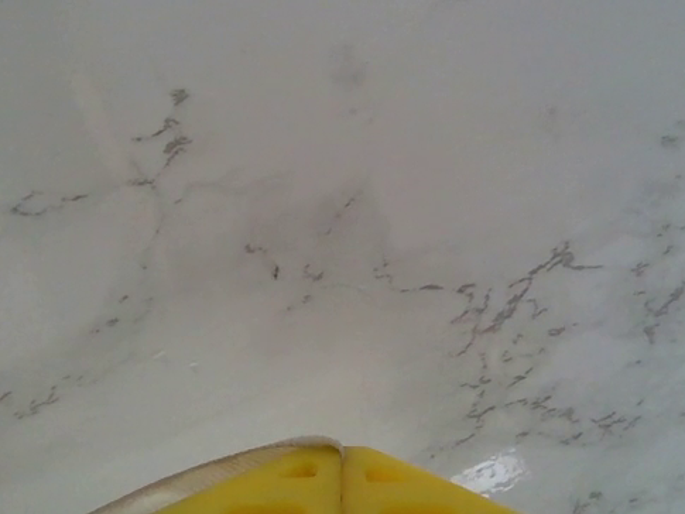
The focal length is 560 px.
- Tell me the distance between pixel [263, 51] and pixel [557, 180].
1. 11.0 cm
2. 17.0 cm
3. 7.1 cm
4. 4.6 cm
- 3. 7.1 cm
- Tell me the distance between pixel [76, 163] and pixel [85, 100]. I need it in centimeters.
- 1.3 cm
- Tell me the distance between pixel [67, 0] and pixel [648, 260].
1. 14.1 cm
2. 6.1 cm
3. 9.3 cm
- 1. 14.1 cm
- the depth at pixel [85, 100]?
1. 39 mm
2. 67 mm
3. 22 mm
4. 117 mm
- 4. 117 mm
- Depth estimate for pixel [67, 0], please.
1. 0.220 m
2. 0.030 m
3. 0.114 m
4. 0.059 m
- 3. 0.114 m
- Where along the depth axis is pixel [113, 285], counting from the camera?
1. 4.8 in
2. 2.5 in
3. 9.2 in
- 1. 4.8 in
